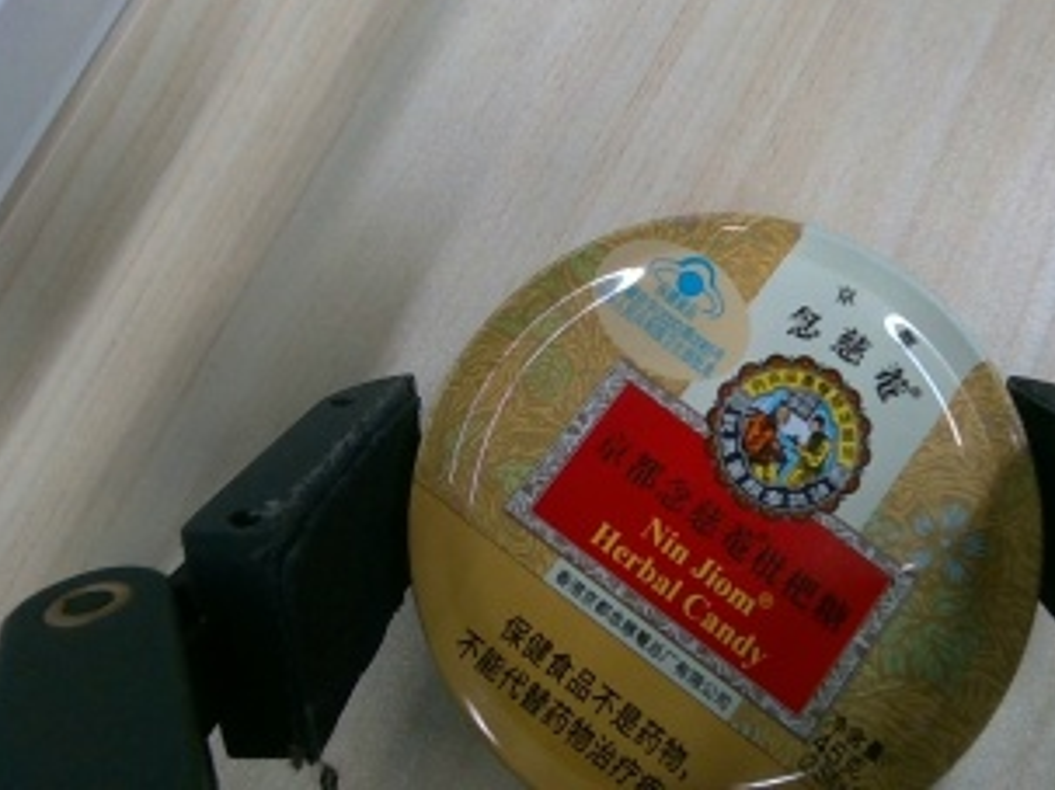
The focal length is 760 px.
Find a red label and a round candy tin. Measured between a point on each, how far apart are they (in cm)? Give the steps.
Red label: pixel (757, 579), depth ~ 8.2 cm
Round candy tin: pixel (725, 520), depth ~ 8.3 cm
Gap in the image plane ~ 0.7 cm
Depth gap = 8.3 - 8.2 = 0.1 cm
Total distance = sqrt(gap in the image plane**2 + depth gap**2) = sqrt(0.7**2 + 0.1**2) = 0.7 cm
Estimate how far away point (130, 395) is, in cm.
10.8
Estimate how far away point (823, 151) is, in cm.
11.5
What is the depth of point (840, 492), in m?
0.084
